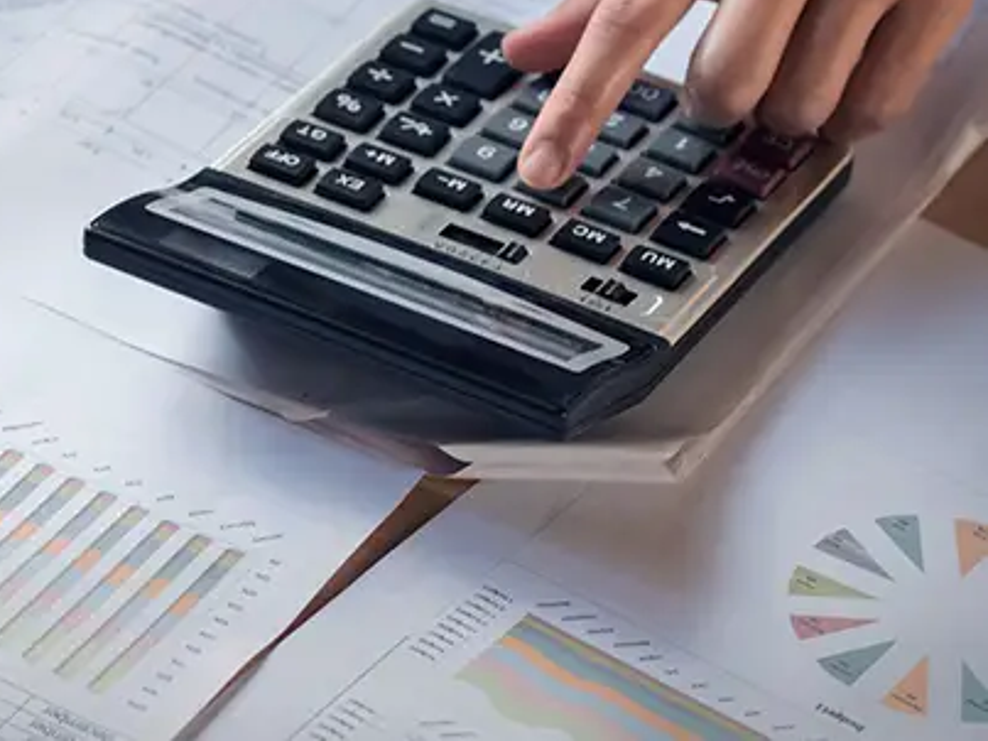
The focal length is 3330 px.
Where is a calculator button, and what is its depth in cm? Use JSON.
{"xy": [775, 150], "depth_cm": 87.5}
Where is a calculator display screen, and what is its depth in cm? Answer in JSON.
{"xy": [395, 280], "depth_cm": 81.4}
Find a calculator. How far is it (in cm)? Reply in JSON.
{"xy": [474, 236], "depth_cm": 83.2}
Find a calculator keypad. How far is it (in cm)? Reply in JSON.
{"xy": [471, 141], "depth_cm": 86.3}
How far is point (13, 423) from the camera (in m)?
0.81
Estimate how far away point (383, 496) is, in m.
0.80
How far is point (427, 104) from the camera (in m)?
0.87
